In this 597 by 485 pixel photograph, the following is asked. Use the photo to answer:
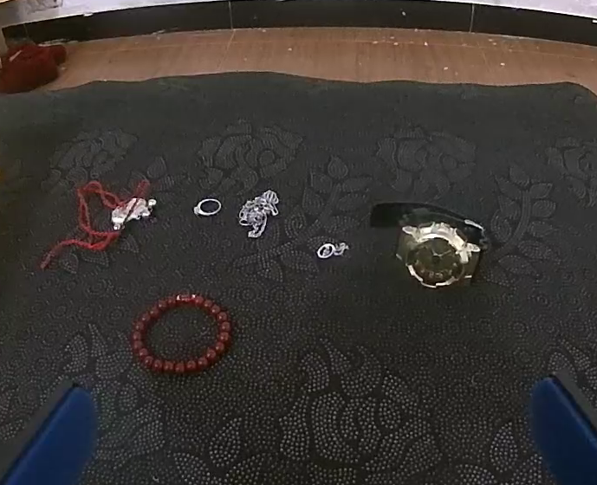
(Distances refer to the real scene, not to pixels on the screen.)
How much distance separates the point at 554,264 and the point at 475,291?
75mm

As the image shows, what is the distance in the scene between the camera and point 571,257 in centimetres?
38.2

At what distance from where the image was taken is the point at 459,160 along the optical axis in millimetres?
467

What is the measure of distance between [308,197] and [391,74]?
43.89 inches

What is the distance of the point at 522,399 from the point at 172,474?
22.0cm

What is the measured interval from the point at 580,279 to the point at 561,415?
1.030 feet

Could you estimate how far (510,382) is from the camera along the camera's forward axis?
0.314 metres

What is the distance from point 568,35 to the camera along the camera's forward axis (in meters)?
1.565

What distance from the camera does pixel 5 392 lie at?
0.321 m

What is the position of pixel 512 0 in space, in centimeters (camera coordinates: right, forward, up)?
(70.1, 152.1, 80.0)

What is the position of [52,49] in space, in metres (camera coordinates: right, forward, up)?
(-0.824, 1.553, 0.638)

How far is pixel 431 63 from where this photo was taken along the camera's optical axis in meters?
1.483

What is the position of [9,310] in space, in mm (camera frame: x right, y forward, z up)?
(-227, 371, -53)

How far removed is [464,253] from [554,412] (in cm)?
25.1

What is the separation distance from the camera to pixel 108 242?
0.414 meters

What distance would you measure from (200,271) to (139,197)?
0.108 metres

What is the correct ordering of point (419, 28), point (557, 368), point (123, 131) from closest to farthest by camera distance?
point (557, 368), point (123, 131), point (419, 28)

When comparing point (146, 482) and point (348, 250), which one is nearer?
point (146, 482)

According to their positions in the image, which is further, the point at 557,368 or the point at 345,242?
the point at 345,242

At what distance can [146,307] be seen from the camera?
1.212 feet

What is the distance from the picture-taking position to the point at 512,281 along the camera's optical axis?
37.0 cm

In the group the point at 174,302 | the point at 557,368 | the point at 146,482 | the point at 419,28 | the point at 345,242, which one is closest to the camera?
the point at 146,482

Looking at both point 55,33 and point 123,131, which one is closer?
point 123,131
